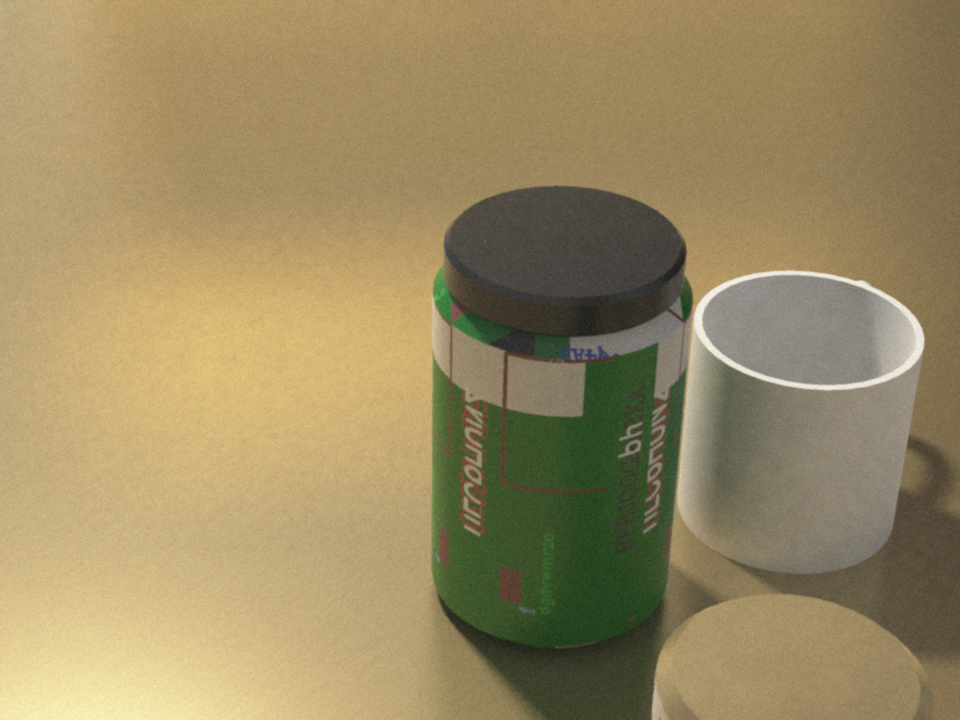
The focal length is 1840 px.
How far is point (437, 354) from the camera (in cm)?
62.9
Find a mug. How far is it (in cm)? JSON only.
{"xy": [795, 441], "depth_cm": 67.2}
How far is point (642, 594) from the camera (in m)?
0.662
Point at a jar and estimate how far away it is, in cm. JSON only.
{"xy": [557, 413], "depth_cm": 60.4}
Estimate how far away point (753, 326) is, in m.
0.739
